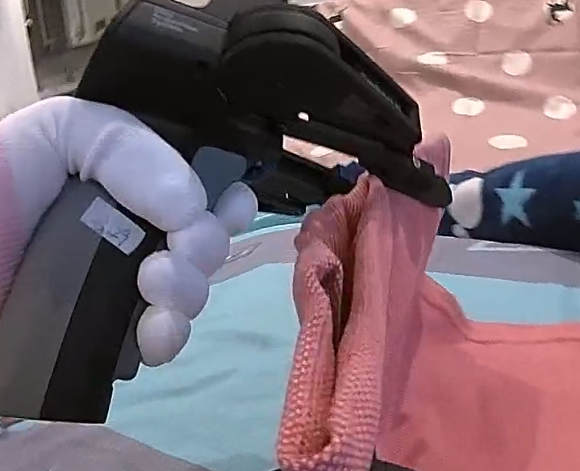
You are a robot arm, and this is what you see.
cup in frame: no
the spot at pixel 71,142 or the bed at pixel 195,397 farther away: the bed at pixel 195,397
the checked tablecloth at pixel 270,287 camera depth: no checked tablecloth in view
the spot at pixel 229,455 or the spot at pixel 306,54 in front: the spot at pixel 306,54
